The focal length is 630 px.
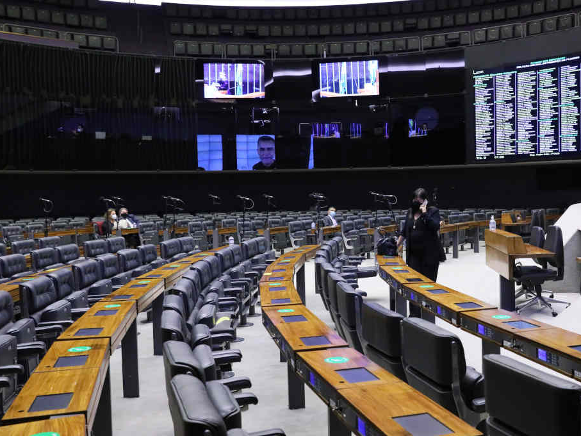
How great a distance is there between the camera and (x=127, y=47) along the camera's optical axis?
71.4 ft

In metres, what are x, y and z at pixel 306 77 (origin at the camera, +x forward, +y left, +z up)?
(20.13, -0.52, 4.46)

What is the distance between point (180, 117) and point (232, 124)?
64.1 inches

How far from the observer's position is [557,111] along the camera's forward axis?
48.7ft

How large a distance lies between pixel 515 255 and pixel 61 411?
5.05 meters

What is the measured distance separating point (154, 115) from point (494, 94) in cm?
1017

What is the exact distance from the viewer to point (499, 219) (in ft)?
49.4

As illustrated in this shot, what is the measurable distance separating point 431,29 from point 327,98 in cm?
455

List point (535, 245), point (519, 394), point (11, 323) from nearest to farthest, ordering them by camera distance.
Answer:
point (519, 394) → point (11, 323) → point (535, 245)

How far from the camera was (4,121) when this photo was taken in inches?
715

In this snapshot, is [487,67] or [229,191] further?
[229,191]

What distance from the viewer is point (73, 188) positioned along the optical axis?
19430 millimetres

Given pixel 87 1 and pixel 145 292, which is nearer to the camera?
pixel 145 292

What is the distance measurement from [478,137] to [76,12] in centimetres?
1374

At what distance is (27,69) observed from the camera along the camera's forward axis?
18.6m

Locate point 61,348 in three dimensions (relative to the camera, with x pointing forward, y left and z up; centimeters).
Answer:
(318, 112, -64)

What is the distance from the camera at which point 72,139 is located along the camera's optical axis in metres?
18.9

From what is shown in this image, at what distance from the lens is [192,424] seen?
1636 mm

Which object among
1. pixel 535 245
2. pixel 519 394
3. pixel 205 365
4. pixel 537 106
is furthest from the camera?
pixel 537 106

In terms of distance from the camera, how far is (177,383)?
1979mm

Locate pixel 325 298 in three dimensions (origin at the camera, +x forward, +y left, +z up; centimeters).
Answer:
(571, -32, -73)

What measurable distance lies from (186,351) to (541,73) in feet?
49.1

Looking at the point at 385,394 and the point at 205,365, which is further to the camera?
the point at 205,365
